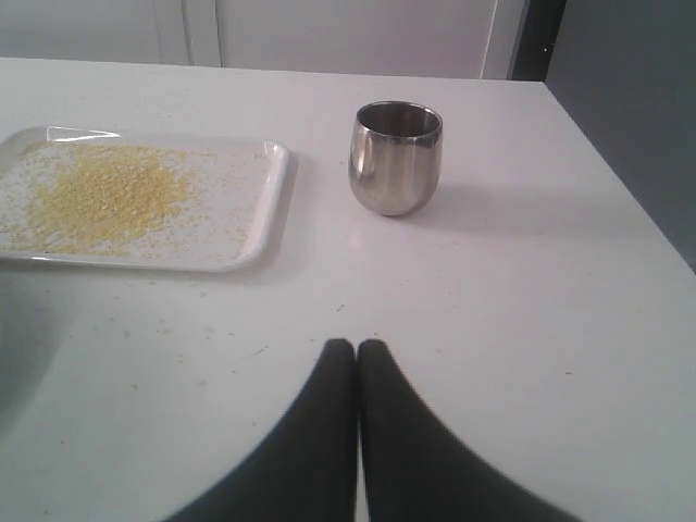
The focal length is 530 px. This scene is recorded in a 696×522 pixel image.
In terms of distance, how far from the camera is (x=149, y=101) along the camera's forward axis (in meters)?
0.618

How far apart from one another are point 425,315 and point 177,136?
332mm

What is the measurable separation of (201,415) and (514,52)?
1.046 metres

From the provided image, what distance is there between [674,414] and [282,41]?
3.268 feet

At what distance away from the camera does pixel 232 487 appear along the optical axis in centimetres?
7.0

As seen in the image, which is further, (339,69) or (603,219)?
(339,69)

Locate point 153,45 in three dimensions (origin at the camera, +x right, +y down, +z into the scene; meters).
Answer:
(-0.395, -0.400, 1.105)

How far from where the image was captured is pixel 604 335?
13.87 inches

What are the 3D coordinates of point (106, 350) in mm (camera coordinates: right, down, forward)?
(-145, 66, 324)

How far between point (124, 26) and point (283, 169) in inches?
31.03

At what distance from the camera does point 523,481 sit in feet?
0.886

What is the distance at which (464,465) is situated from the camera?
7.4 centimetres

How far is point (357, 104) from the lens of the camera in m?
0.638

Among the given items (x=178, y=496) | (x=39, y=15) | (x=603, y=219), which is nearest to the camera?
(x=178, y=496)

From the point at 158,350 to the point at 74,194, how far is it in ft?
0.650

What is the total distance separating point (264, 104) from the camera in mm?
626

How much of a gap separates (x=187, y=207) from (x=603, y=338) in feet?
1.074

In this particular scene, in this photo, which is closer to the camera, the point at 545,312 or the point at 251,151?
the point at 545,312

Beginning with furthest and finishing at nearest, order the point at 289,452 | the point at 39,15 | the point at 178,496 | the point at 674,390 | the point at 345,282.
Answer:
1. the point at 39,15
2. the point at 345,282
3. the point at 674,390
4. the point at 178,496
5. the point at 289,452

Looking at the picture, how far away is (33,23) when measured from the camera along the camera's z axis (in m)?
1.081

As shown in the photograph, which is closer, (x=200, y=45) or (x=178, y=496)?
(x=178, y=496)

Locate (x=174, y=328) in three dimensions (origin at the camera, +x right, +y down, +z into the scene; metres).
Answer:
(-0.109, 0.056, 0.340)

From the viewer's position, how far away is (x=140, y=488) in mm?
258
